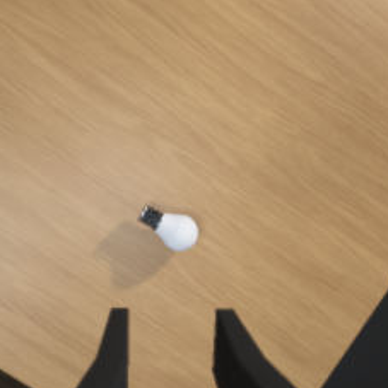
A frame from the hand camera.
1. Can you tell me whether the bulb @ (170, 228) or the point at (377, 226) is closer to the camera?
Should be the bulb @ (170, 228).
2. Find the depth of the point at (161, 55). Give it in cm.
35.8 centimeters.
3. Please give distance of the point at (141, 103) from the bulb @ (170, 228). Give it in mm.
I get 109 millimeters.
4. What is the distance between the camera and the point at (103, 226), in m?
0.353 meters, roughly.
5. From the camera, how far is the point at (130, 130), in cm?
It's roughly 35.5 centimeters from the lens.
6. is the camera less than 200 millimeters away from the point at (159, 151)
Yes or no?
no
